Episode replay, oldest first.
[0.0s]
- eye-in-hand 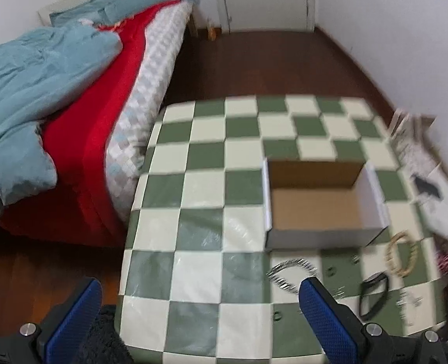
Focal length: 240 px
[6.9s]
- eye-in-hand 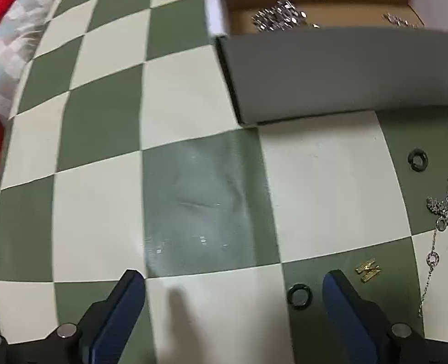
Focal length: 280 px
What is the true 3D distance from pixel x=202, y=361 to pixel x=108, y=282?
Roughly 7.2 cm.
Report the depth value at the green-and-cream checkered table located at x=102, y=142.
18.4 cm, roughly.
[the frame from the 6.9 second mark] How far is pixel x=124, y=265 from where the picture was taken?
It's 15.3 cm away.
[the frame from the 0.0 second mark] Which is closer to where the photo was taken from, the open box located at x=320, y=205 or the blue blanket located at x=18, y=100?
The open box is nearer the lens.
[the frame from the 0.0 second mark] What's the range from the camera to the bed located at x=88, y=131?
I'd say 49.9 cm.
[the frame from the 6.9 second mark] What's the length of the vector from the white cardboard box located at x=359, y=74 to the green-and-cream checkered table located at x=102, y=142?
Around 16.7 cm.
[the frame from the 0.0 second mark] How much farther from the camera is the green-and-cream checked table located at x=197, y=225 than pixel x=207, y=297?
Something like 7.1 cm.
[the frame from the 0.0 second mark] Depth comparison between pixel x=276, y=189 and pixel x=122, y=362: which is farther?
Pixel x=276, y=189 is the farther one.
